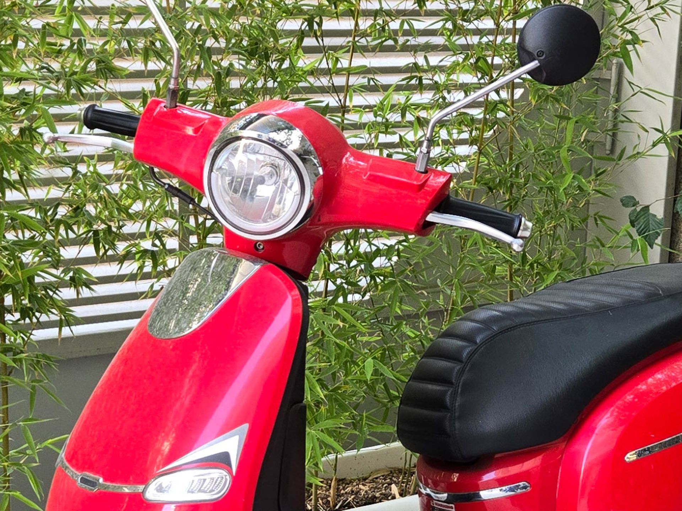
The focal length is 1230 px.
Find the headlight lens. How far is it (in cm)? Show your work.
Location: (258, 188)
Edge pixels: (215, 157), (300, 221)
Span in pixels = √((300 − 215)² + (221 − 157)²) = 106 px
Physical span ≈ 15.2 cm
Depth = focal length × physical span ÷ span in pixels = 1230 × 15.2 ÷ 106 = 176.4 cm
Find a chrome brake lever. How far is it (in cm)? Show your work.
Location: (477, 229)
Edge pixels: (429, 214), (523, 244)
Span in pixels = √((523 − 429)² + (244 − 214)²) = 99 px
Physical span ≈ 13.9 cm
Depth = focal length × physical span ÷ span in pixels = 1230 × 13.9 ÷ 99 = 172.7 cm
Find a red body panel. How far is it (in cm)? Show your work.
Location: (333, 192)
Edge pixels: (137, 135), (429, 211)
Span in pixels = √((429 − 137)² + (211 − 135)²) = 302 px
Physical span ≈ 44.6 cm
Depth = focal length × physical span ÷ span in pixels = 1230 × 44.6 ÷ 302 = 181.6 cm
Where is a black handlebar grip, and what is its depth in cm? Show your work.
Location: (483, 214)
Edge pixels: (440, 202), (520, 226)
Span in pixels = √((520 − 440)² + (226 − 202)²) = 84 px
Physical span ≈ 12.1 cm
Depth = focal length × physical span ÷ span in pixels = 1230 × 12.1 ÷ 84 = 177.2 cm
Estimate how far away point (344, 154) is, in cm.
182.4
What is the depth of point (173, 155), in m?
1.89
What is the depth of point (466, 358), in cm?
199.4
